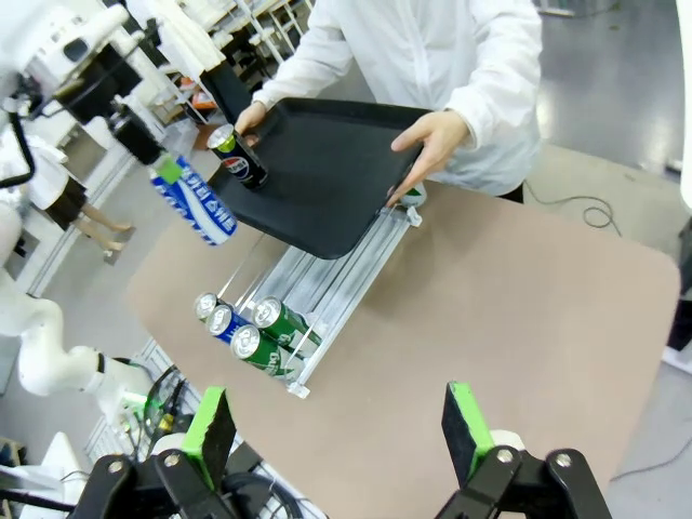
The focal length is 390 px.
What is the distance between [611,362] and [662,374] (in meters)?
1.055

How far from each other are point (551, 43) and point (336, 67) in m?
2.365

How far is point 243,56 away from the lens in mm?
3039

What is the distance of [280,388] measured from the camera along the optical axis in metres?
0.647

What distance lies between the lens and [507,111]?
19.82 inches

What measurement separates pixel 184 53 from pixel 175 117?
195.3 cm

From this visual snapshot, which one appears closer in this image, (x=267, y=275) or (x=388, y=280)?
(x=388, y=280)

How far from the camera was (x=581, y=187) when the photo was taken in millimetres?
1579

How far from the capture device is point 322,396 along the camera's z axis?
1.989ft

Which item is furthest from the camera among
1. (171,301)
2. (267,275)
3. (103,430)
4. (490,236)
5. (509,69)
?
(103,430)

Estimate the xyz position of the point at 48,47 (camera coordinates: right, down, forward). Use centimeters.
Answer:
(-28.5, -21.0, 25.1)

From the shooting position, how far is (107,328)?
102.99 inches

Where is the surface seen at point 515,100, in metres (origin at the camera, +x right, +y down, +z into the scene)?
(0.243, -0.241, 0.496)

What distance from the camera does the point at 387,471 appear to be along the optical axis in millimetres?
503

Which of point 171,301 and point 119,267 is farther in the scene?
point 119,267

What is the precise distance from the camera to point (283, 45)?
3.278 metres

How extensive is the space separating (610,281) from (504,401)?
24.5cm

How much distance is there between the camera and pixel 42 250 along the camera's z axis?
3.533 metres

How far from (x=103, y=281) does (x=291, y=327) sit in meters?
3.168

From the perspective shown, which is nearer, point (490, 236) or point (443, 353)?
point (443, 353)

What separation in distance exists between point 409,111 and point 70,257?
442.2 centimetres

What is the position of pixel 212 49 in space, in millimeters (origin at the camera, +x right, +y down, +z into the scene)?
(-812, -1319, 2031)

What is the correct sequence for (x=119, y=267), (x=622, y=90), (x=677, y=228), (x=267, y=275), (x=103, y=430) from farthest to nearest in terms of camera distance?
(x=119, y=267) > (x=622, y=90) > (x=677, y=228) > (x=103, y=430) > (x=267, y=275)
